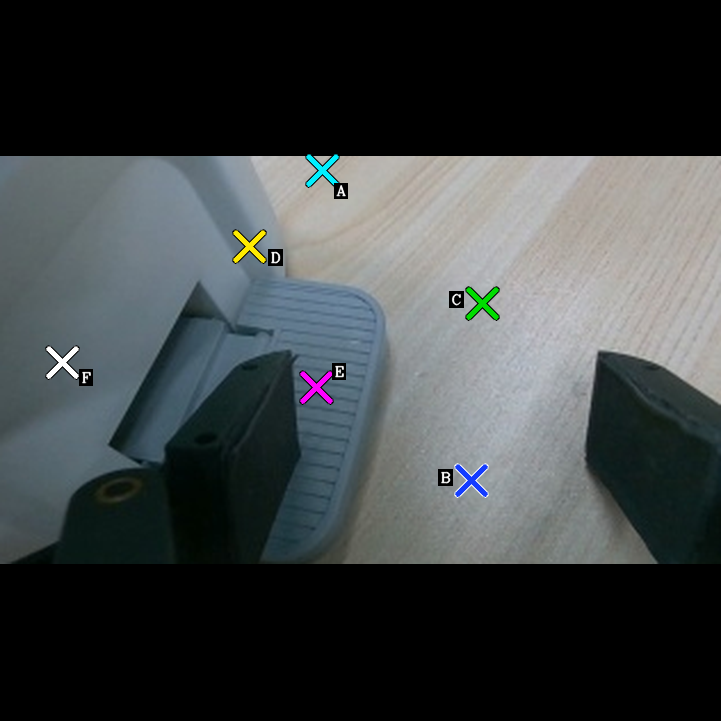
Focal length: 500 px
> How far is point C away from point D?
Approx. 0.064 meters.
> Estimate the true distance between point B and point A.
Approx. 0.127 meters.
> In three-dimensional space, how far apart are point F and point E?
Approx. 0.053 meters.
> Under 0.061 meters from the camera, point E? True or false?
False.
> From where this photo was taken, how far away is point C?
Approx. 0.133 meters.
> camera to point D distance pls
Approx. 0.131 meters.
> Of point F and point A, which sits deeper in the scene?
Point A.
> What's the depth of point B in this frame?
Approx. 0.109 meters.
